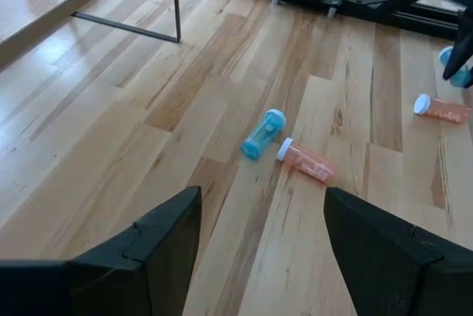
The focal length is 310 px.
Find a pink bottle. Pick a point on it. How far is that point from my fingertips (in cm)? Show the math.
Where the fingertips would meet: pixel (269, 202), depth ≈ 11.0 cm
Pink bottle: pixel (301, 158), depth ≈ 32.6 cm
Ahead = object depth - fingertip depth = 32.6 - 11.0 = 21.6 cm
Right of the fingertips ≈ 5.4 cm
Down from the fingertips ≈ -0.8 cm
Distance = √(ahead² + right² + down²) = √(21.6² + 5.4² + (-0.8)²) = 22.3 cm
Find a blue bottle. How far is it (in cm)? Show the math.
Location: (263, 135)
Opposite edges: (246, 156), (281, 111)
Size in pixels = √((281 - 246)² + (156 - 111)²) = 57 px
Physical size ≈ 6.6 cm
Distance = focal length × physical size / size in pixels = 310 × 6.6 / 57 = 35.9 cm
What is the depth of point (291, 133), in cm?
36.7
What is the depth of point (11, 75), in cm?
39.2
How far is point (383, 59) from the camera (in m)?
0.480
